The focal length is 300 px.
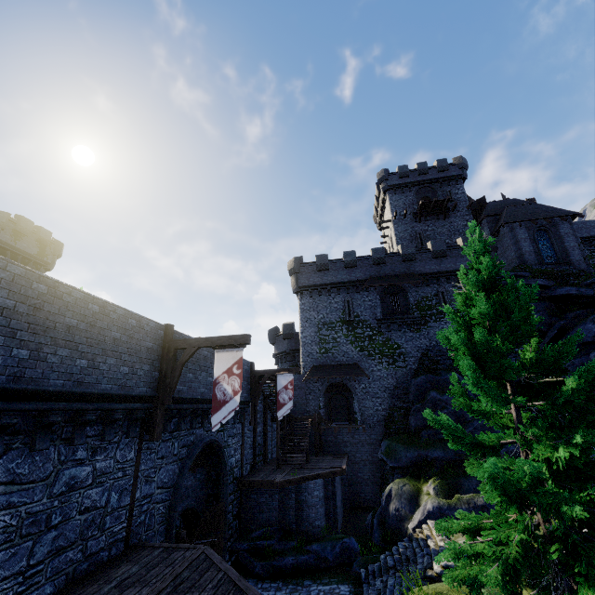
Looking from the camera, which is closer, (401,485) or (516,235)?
(401,485)

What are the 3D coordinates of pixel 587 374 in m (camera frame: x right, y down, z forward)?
(4.89, 1.29, 5.02)

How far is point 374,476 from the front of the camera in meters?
25.5

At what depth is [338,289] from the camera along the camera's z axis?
31750 millimetres

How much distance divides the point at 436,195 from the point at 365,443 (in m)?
32.5

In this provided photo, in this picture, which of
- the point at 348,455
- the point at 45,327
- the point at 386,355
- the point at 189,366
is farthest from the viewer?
the point at 386,355

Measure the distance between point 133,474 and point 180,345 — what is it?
4.32m

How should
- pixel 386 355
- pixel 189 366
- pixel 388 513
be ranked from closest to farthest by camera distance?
pixel 189 366 → pixel 388 513 → pixel 386 355

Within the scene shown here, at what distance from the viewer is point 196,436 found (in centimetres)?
1367

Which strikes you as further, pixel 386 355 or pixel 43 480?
pixel 386 355

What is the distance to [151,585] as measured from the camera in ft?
23.4

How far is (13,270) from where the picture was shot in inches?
247

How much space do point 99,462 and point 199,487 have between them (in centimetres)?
851

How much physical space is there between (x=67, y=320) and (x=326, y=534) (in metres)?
17.9

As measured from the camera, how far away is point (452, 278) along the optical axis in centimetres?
3006

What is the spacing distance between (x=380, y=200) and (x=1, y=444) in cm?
4571

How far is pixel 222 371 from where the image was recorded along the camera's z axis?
10758 millimetres

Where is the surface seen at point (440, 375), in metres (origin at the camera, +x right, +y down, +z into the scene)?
(12.15, 6.61, 25.33)

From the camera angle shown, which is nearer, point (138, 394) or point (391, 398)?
point (138, 394)

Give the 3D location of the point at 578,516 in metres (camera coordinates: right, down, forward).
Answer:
(3.66, 2.85, 3.87)

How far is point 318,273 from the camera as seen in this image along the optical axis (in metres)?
32.6

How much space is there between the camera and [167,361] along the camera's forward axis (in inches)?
422

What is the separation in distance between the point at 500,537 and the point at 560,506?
1630mm
